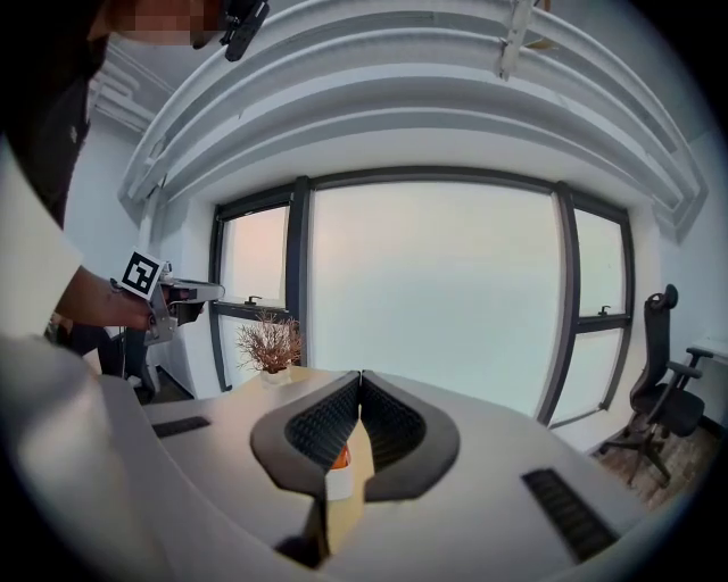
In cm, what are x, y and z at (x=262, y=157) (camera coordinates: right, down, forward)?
(-55.2, -70.8, 71.6)

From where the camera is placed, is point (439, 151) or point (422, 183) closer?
point (439, 151)

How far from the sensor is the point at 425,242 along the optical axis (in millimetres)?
864

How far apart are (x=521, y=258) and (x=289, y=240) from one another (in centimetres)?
133.4

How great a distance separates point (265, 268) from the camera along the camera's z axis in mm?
1099

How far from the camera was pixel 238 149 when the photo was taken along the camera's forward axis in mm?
785

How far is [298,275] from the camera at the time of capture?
0.950 meters

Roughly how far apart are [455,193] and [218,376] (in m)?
2.289

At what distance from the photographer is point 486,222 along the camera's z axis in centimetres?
78.1

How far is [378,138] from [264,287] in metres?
1.123

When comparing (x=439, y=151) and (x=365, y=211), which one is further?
(x=365, y=211)

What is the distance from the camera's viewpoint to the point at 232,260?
1188 mm

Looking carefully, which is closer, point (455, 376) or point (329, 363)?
point (455, 376)

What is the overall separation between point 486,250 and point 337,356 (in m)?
1.050

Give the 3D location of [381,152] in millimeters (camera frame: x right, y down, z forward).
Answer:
(88, -673, 724)

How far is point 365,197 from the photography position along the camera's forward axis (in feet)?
3.062

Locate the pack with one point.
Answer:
(338, 458)

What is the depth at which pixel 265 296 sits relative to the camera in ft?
3.634
